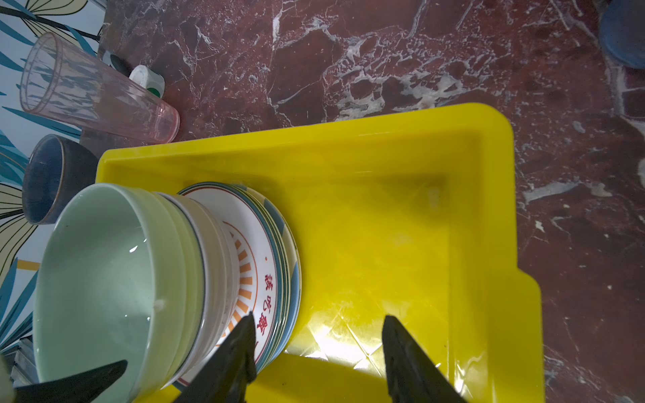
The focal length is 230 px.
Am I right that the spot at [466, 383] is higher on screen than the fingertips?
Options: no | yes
no

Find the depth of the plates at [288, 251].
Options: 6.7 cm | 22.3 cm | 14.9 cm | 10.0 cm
22.3 cm

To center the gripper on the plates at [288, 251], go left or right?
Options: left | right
left

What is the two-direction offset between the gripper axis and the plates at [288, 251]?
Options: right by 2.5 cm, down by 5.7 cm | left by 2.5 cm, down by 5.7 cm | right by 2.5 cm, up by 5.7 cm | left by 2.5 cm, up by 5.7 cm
left by 2.5 cm, down by 5.7 cm

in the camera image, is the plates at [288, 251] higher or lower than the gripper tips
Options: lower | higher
higher

